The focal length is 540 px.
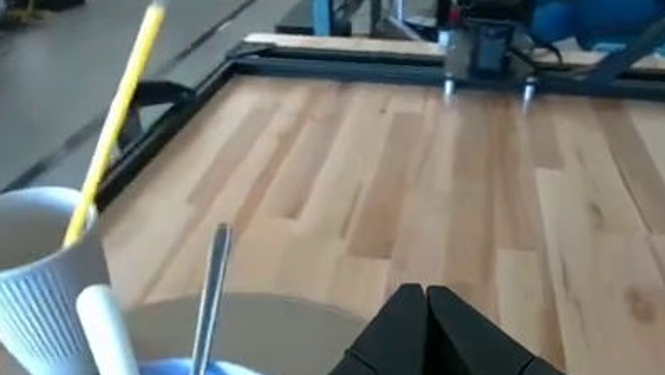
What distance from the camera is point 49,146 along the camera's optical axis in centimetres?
250.7

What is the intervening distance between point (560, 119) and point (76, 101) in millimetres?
2774

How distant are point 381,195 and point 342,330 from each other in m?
0.185

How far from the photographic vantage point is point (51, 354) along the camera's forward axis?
339 mm

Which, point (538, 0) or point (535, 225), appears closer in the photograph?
point (535, 225)

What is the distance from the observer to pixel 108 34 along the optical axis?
3788 millimetres

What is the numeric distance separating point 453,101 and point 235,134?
0.291 meters

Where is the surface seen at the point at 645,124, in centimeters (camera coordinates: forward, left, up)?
(65.4, -39.5, 8.0)

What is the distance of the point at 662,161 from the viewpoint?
1.899 ft

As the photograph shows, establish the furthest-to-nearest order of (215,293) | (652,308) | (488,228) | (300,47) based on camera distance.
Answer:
(300,47) > (488,228) > (652,308) > (215,293)

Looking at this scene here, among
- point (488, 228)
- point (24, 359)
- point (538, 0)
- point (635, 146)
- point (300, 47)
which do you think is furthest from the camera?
point (300, 47)

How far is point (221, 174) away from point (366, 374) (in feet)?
1.774

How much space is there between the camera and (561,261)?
449 millimetres

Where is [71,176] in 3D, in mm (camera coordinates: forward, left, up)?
(2267, 1035, 39)

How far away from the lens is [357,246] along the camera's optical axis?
0.479 meters

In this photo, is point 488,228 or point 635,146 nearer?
point 488,228

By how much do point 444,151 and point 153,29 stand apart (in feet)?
1.424

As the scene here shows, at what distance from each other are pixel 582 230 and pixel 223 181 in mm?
361

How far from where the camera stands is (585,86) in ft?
2.370

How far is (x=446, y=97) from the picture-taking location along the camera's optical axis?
29.28 inches

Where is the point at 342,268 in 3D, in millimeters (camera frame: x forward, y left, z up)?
(456, -9, -69)

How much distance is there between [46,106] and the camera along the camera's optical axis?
2.879 metres

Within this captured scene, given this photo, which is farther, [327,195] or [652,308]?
[327,195]
